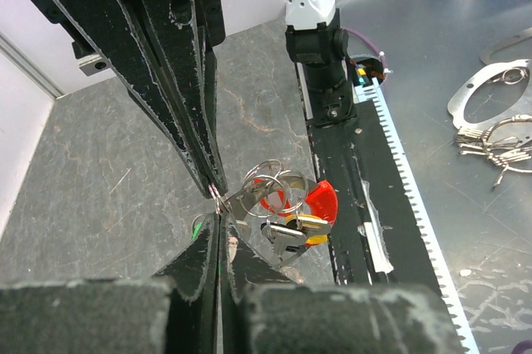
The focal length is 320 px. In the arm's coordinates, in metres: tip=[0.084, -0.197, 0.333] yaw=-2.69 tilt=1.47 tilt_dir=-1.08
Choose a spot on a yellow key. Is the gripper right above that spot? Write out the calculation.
Yellow key: pixel (311, 222)
Where the gripper would land: (324, 326)
Error right in the image: about 0.036 m (as if seen from straight overhead; perspective puts the point's pixel left of the landing spot)
Error up in the image: about 0.013 m
Image right, in the arm's axes = (cos(yaw), sin(yaw)) = (cos(-2.69), sin(-2.69)) = (-0.900, -0.436)
Image up, in the arm's axes = (-sin(yaw), cos(yaw)) = (0.436, -0.900)
Move = error right * image right + error up * image up = 0.036 * (-0.900, -0.436) + 0.013 * (0.436, -0.900) = (-0.027, -0.027) m
New position = tip + move = (0.084, -0.197) + (-0.027, -0.027) = (0.057, -0.224) m
Length of the move = sqrt((-0.027)^2 + (-0.027)^2) = 0.038 m
Lined up (within 0.02 m)? 0.038 >= 0.02, so no
